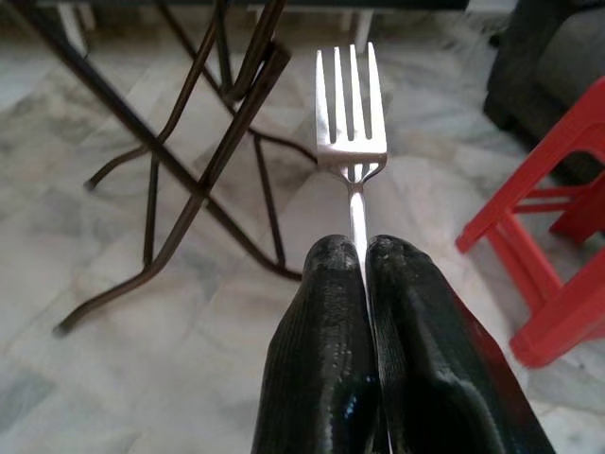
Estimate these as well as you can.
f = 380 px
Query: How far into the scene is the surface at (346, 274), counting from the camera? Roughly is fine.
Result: 7 centimetres
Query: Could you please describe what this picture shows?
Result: A metal fork is held between two black gripper fingers above a pale marble-patterned floor, with dark folding metal legs on the left and a red plastic stool on the right.
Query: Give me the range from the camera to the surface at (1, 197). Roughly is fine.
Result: 97 centimetres
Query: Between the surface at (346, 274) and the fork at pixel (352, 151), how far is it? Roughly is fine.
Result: 6 centimetres
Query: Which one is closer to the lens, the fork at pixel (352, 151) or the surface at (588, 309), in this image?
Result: the fork at pixel (352, 151)
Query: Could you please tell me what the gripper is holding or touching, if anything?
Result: The gripper is holding a silver metal fork.
